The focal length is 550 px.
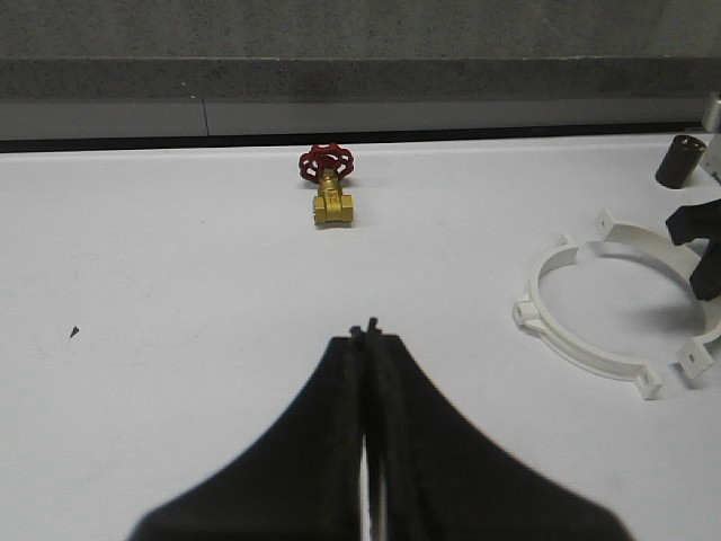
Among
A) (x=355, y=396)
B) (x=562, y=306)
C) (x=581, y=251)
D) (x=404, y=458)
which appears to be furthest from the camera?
(x=581, y=251)

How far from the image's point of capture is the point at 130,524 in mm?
305

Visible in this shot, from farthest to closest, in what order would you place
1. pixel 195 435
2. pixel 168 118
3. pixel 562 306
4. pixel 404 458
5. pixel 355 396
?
pixel 168 118, pixel 562 306, pixel 195 435, pixel 355 396, pixel 404 458

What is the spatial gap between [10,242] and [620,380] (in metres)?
0.484

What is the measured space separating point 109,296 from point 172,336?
0.065 metres

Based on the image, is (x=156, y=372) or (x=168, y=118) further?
(x=168, y=118)

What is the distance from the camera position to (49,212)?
48.6cm

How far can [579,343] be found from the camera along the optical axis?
1.292 ft

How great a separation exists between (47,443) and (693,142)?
59.3 cm

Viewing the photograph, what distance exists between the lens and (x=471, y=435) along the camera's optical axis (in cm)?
8.0

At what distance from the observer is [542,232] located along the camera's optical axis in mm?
507

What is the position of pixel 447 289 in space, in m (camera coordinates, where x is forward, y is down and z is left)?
(0.449, 0.035, -0.070)

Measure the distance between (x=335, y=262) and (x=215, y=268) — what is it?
0.098 metres

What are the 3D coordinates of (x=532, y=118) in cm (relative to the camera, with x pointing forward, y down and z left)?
(62.0, -14.1, -19.1)

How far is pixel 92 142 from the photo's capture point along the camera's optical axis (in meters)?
0.560

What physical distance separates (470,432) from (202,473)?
29.1 centimetres

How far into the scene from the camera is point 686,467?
13.66 inches

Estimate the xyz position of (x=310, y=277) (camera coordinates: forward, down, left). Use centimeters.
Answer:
(44.9, 2.6, 4.2)

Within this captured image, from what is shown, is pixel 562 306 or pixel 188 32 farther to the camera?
pixel 188 32

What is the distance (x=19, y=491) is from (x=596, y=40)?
2.070 feet

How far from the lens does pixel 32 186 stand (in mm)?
510

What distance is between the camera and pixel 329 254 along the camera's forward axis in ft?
1.547
